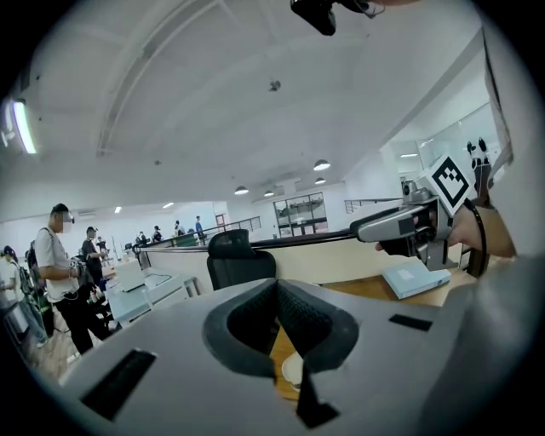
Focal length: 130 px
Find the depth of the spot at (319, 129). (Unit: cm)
approx. 346.4 centimeters

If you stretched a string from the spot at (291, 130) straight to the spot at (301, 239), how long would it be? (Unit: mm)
approx. 3868 millimeters

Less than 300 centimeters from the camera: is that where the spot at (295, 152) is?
nope

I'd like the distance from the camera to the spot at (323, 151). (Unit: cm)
approx. 467.2 centimeters

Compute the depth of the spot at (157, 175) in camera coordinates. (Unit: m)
approx. 2.928 meters

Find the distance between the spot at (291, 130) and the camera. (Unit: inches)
approx. 136.4 inches

